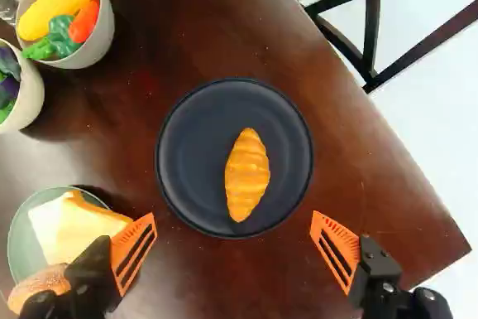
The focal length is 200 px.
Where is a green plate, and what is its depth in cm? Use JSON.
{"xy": [21, 249], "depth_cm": 37.2}
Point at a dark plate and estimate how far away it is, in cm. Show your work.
Position in the image: (188, 146)
Endpoints: (234, 78), (234, 238)
Size in pixels = 238 − 78 = 160 px
Physical size ≈ 25.9 cm
Distance from the camera = focal length × physical size ÷ size in pixels = 200 × 25.9 ÷ 160 = 32.4 cm
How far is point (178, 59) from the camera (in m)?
0.35
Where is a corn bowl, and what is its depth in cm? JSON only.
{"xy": [102, 41], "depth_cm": 32.0}
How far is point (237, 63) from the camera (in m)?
0.34
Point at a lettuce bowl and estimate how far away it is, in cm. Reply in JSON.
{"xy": [31, 105], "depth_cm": 33.7}
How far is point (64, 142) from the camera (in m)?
0.38
